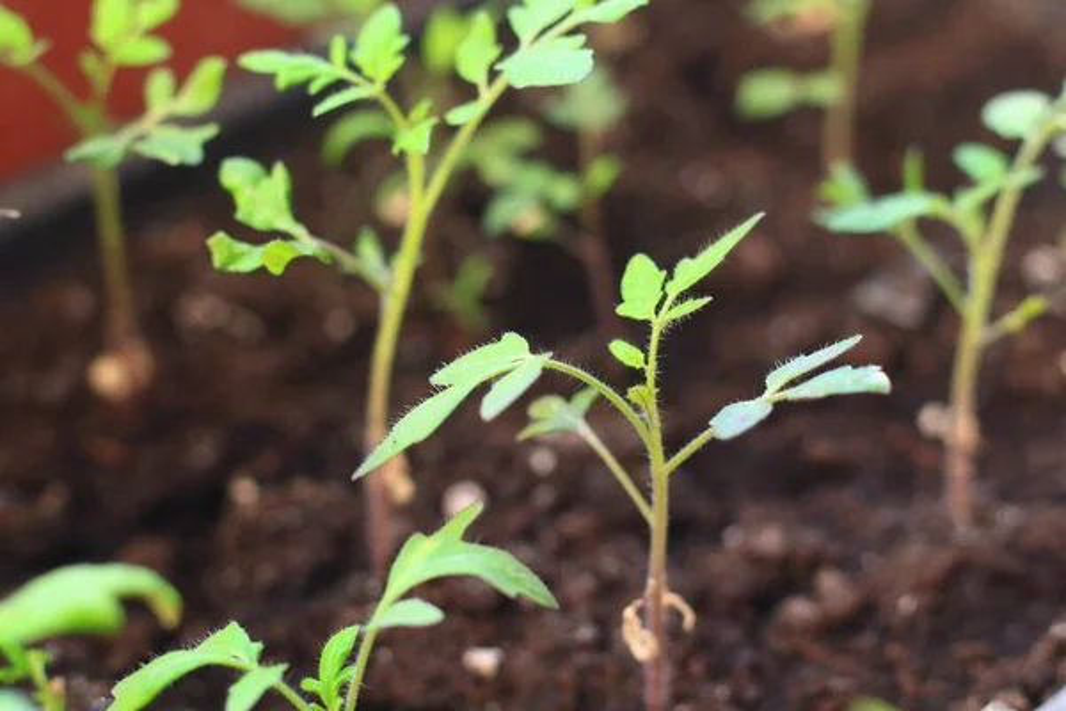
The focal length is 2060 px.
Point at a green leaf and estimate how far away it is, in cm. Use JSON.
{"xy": [462, 564], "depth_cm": 25.7}
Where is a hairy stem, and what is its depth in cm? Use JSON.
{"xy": [976, 338], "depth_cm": 32.4}
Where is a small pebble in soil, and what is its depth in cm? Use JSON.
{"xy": [898, 295], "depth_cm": 38.9}
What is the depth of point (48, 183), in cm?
41.1
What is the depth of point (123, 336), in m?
0.378
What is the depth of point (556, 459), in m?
0.357
